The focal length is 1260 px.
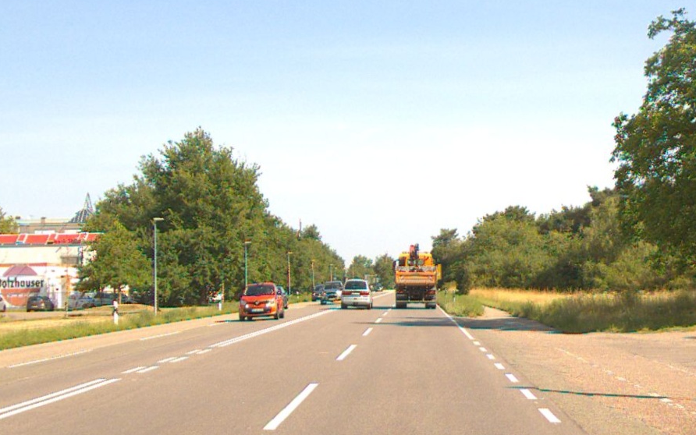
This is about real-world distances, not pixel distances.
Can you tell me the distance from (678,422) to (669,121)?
102ft

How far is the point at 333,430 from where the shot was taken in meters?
13.1

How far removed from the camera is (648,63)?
46.0 m

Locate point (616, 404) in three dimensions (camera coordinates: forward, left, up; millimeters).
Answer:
(16588, -3591, -2381)

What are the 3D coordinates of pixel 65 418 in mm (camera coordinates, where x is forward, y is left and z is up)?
(14216, 3133, -2134)

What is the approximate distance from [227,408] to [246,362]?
8663 millimetres

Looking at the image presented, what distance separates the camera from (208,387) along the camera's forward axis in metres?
18.3

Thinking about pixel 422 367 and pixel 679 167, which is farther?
pixel 679 167

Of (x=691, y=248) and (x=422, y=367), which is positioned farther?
(x=691, y=248)

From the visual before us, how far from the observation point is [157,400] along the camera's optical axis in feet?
54.2

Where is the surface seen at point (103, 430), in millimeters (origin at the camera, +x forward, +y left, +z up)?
(13050, 2491, -2084)

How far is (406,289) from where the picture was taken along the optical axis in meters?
76.0

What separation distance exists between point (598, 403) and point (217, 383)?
5.82 m

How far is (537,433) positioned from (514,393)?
4.46 metres

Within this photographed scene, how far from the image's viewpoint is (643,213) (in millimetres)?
44841

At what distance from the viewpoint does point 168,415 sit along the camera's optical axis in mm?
14563

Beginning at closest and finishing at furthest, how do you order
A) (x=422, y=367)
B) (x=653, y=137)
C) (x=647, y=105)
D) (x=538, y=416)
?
(x=538, y=416) → (x=422, y=367) → (x=653, y=137) → (x=647, y=105)

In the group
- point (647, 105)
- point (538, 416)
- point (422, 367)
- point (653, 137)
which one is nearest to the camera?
point (538, 416)

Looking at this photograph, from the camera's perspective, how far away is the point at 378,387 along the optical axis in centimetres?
1831

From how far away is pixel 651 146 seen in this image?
45.0 metres

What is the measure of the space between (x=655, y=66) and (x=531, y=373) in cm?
2627

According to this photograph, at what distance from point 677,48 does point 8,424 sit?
3446cm

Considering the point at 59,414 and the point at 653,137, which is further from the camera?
the point at 653,137
